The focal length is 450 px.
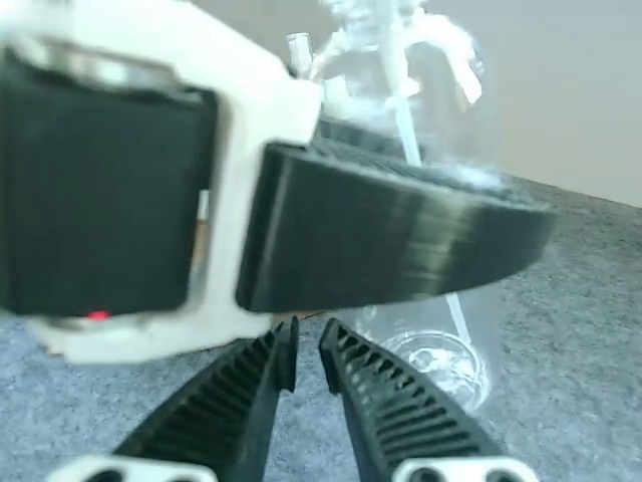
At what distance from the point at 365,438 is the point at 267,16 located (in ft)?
1.707

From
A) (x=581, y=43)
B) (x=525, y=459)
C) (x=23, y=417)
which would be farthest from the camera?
(x=581, y=43)

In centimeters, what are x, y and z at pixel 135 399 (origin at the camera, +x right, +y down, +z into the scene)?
(-10.4, 8.3, 24.0)

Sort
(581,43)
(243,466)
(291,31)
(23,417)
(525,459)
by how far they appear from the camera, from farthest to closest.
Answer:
(291,31)
(581,43)
(23,417)
(525,459)
(243,466)

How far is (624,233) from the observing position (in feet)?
1.151

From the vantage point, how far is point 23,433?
224 millimetres

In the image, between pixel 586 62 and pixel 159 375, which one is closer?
pixel 159 375

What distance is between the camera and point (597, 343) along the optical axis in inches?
10.44

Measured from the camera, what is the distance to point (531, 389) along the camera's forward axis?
241mm

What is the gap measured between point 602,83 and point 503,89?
78 mm

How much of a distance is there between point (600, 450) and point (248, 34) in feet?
1.716

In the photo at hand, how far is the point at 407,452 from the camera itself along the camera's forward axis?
0.263ft

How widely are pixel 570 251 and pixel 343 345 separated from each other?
282 millimetres

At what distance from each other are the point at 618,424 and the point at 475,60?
31.7 centimetres

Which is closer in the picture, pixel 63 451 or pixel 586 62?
pixel 63 451

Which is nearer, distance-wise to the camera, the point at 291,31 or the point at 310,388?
the point at 310,388

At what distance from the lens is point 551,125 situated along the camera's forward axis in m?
0.403

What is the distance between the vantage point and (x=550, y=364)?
0.836 feet

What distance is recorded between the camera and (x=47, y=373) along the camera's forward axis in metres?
0.254

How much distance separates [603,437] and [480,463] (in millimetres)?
187

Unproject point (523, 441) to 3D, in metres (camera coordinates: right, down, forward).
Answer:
(0.092, 0.096, 0.218)

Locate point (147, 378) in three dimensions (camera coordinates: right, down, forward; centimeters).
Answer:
(-10.2, 7.5, 25.1)

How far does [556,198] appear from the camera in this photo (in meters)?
0.395
